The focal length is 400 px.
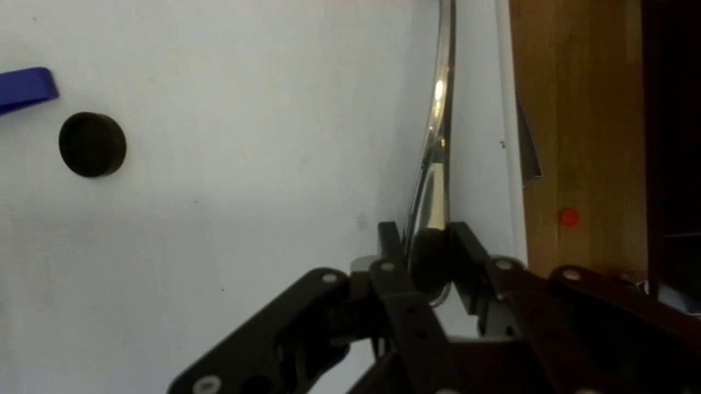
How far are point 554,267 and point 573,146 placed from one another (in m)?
0.259

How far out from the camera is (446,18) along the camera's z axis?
0.163m

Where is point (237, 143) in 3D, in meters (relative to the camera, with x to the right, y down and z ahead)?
(-0.055, -0.027, 0.195)

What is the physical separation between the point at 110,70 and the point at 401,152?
0.152 meters

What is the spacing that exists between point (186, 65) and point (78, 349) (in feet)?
0.550

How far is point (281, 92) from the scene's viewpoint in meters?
0.189

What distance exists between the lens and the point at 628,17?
79.3 cm

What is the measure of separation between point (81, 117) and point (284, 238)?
0.388 ft

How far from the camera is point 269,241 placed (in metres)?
0.197

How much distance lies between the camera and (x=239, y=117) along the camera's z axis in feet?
0.635

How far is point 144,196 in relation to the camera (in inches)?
8.14

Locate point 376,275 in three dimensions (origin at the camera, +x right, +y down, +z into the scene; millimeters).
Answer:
(7, 23, 123)

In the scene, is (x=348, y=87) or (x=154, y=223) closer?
(x=348, y=87)

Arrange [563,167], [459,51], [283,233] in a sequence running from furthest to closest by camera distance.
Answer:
[563,167]
[283,233]
[459,51]

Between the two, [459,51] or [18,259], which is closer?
[459,51]

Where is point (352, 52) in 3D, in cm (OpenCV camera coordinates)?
(0.0, -6.7, 18.2)

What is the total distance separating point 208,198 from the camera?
0.658ft

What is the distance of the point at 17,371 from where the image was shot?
23.4 cm

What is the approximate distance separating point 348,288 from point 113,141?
15.5 cm

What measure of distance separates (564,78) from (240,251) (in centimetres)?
84.3

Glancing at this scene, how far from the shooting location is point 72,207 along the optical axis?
0.215 metres

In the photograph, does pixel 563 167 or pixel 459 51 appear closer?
pixel 459 51

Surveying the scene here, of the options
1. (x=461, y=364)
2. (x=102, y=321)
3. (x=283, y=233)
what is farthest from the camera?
(x=102, y=321)
